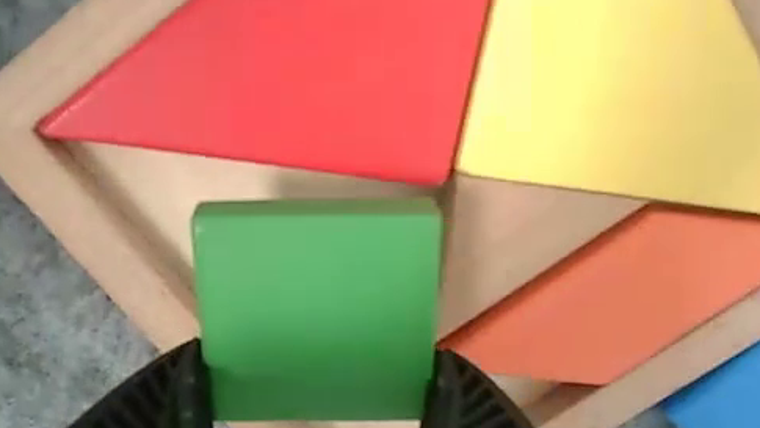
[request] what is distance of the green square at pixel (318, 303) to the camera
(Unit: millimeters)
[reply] 111 millimeters
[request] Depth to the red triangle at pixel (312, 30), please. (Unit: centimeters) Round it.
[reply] 11 centimeters
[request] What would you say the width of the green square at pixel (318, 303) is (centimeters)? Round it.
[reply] 4 centimeters
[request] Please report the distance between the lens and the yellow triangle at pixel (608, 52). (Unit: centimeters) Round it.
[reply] 11 centimeters
